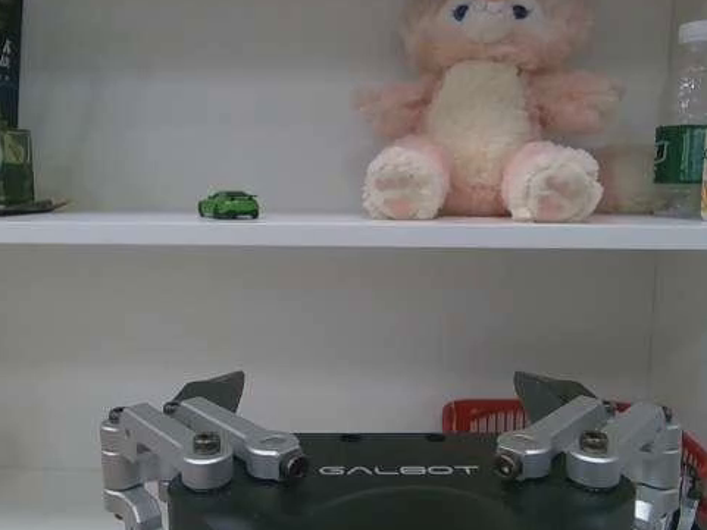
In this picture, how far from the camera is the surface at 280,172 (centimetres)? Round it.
around 69 centimetres

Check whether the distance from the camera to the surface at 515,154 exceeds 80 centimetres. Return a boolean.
false

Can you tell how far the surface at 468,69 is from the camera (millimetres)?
around 554 millimetres

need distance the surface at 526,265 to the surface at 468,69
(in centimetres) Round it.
around 25 centimetres

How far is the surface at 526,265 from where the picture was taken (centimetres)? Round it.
around 69 centimetres

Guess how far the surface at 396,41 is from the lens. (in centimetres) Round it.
around 66 centimetres

